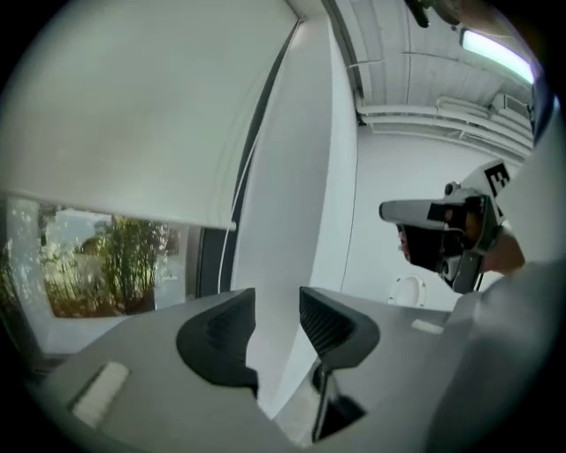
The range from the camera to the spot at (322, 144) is 9.9 in.
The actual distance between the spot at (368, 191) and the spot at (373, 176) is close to 8.8 in.
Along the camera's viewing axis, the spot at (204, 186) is 10.5 in out.
